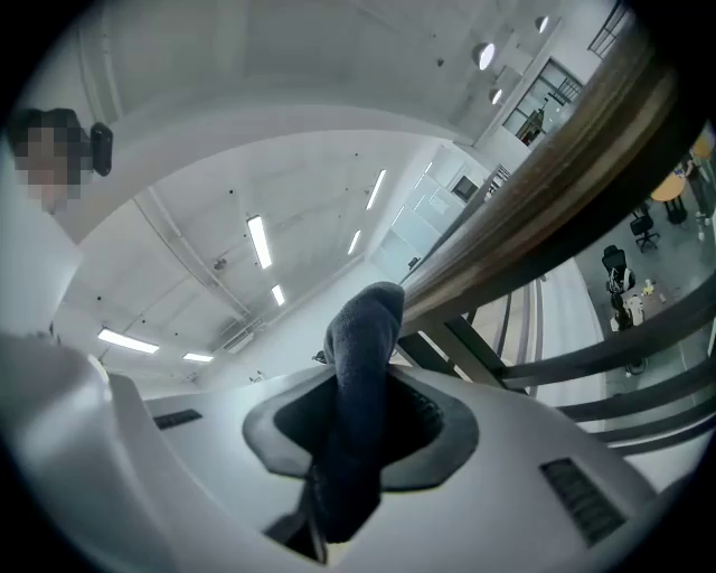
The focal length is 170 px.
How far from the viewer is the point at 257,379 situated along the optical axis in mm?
4821

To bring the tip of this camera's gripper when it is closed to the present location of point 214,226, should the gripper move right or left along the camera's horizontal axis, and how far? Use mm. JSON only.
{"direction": "left", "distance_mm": 2634}

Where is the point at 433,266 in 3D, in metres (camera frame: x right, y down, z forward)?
(0.104, -0.021, 0.220)

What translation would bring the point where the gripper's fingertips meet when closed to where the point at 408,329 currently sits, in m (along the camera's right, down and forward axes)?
(0.110, 0.043, 0.219)

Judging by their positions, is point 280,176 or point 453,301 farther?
point 280,176

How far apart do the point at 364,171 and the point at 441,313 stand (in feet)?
17.138

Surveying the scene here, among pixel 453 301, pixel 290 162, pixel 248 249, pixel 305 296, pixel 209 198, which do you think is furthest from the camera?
pixel 305 296

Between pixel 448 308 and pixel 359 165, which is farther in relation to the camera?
pixel 359 165

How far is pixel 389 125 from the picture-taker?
1.523 m

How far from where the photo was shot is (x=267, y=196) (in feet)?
9.617

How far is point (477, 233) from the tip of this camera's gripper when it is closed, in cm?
17.8

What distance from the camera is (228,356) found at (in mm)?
5008

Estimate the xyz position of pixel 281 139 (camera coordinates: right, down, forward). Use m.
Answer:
(-1.309, -2.442, 2.243)

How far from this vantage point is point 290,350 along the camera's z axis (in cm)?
545.2

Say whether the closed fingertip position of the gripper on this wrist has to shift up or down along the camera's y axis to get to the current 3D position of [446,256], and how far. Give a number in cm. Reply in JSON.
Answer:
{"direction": "up", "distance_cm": 8.5}

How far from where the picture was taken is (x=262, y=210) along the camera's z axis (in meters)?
3.076

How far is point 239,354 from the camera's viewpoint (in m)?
5.144

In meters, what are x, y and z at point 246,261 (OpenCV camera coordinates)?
(-2.708, -0.501, 3.682)

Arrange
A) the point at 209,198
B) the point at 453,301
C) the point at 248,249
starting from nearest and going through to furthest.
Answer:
the point at 453,301 → the point at 209,198 → the point at 248,249

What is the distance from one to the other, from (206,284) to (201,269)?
0.491 meters

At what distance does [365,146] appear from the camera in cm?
365.4

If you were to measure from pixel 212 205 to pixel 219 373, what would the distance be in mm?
5740

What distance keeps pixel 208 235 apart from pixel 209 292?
62.85 inches

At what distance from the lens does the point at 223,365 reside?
479.8 centimetres

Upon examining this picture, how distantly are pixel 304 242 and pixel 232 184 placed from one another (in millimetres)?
2682

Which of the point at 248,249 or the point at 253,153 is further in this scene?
the point at 248,249

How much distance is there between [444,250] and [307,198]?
4236 millimetres
